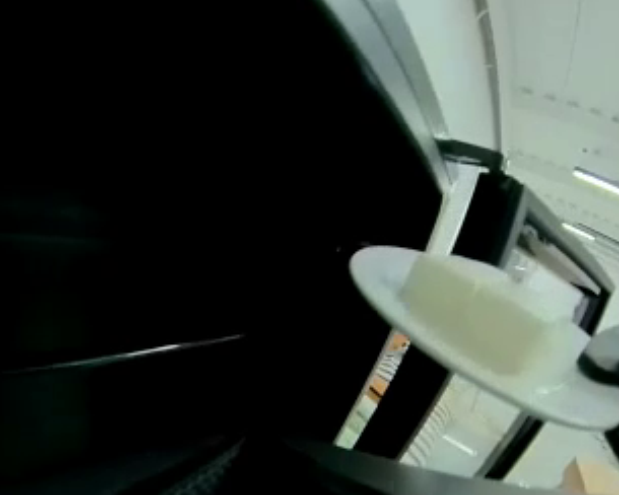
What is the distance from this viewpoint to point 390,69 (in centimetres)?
11.0

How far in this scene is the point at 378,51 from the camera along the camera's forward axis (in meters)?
0.100

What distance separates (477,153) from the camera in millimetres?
251

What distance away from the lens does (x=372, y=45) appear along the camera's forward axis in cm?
9.6

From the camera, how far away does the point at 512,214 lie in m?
0.237

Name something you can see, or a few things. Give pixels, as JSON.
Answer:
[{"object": "plate", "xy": [575, 398]}]

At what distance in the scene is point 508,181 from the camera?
0.242m
